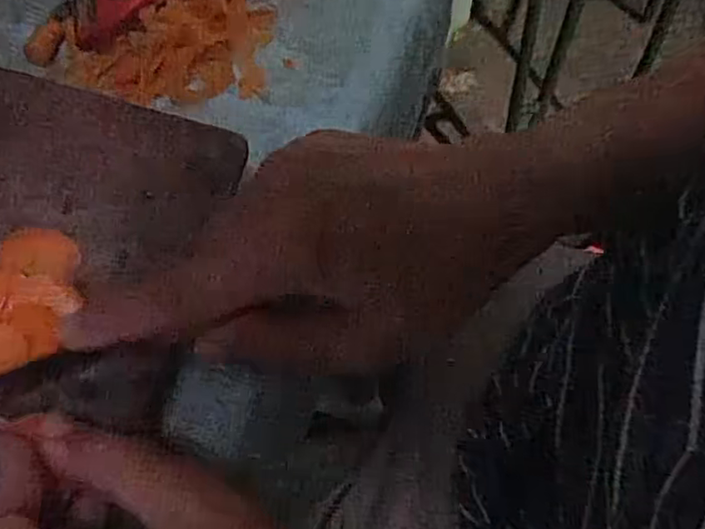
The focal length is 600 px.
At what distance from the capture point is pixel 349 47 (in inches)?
13.12

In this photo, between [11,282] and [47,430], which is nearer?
[47,430]

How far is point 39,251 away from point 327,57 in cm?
18.7

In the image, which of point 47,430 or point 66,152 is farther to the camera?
point 66,152

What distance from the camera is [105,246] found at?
0.758ft

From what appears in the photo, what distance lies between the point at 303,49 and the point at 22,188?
0.168 meters

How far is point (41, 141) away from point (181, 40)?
0.335 ft

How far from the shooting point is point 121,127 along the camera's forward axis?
250 mm

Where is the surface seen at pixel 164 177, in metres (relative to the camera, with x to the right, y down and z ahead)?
(-0.081, -0.038, 0.246)

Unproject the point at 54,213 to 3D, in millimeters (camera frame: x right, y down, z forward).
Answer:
(-125, -22, 235)

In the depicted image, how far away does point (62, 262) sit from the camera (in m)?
0.225

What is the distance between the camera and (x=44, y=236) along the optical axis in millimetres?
229

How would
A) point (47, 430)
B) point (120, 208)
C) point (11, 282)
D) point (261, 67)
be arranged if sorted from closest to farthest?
point (47, 430), point (11, 282), point (120, 208), point (261, 67)

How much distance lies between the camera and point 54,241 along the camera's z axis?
0.752 feet

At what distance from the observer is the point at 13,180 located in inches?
9.40

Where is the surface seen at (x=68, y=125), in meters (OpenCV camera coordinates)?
(-0.126, -0.062, 0.248)

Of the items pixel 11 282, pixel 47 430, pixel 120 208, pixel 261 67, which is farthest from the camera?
pixel 261 67

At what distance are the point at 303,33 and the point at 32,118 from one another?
0.156 meters

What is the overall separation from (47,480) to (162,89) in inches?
8.20

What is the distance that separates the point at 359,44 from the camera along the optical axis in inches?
13.16

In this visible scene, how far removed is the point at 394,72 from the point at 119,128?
0.156m

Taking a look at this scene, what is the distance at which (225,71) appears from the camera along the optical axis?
0.313 meters

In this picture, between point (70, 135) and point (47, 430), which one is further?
point (70, 135)
